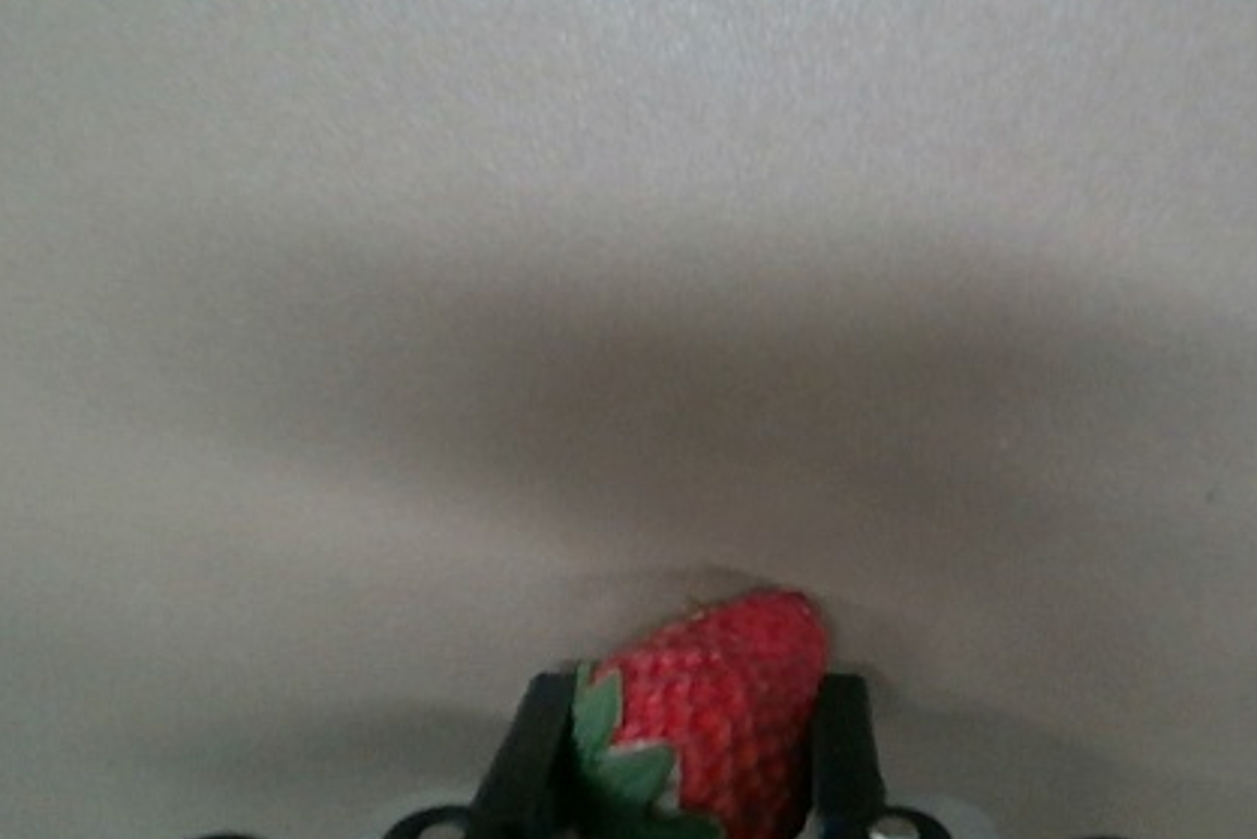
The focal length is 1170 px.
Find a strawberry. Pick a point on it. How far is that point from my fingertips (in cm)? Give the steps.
Where the fingertips would meet: pixel (694, 745), depth: about 16.4 cm
Strawberry: pixel (687, 720), depth: about 13.7 cm
Ahead = object depth - fingertip depth = 13.7 - 16.4 = -2.7 cm
Right of the fingertips: about 0.1 cm
Down from the fingertips: about -1.3 cm
Straight-line distance = sqrt(ahead^2 + right^2 + down^2) = sqrt((-2.7)^2 + 0.1^2 + (-1.3)^2) = 3.0 cm
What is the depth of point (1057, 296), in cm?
15.2
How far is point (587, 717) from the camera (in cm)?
14.1
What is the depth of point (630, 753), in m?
0.14
